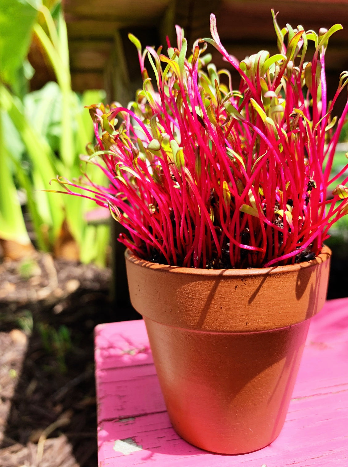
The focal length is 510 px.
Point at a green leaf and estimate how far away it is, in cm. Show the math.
Location: (182, 57)
Edge pixels: (181, 77), (184, 37)
Apparent size = sqrt((184 - 181)^2 + (77 - 37)^2) = 40 px
Real size ≈ 1.6 cm
Depth = focal length * real size / apparent size = 510 * 1.6 / 40 = 20.4 cm
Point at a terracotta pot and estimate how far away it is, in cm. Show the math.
Location: (227, 345)
Edge pixels: (223, 453), (230, 269)
Apparent size = sqrt((230 - 223)^2 + (453 - 269)^2) = 184 px
Real size ≈ 8.7 cm
Depth = focal length * real size / apparent size = 510 * 8.7 / 184 = 24.1 cm
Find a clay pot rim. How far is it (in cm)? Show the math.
Location: (229, 271)
Edge pixels: (127, 260), (329, 257)
Apparent size = sqrt((329 - 127)^2 + (260 - 257)^2) = 202 px
Real size ≈ 9.1 cm
Depth = focal length * real size / apparent size = 510 * 9.1 / 202 = 23.0 cm
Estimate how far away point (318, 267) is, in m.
0.24
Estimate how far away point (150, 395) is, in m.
0.32
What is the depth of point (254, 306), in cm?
22.6
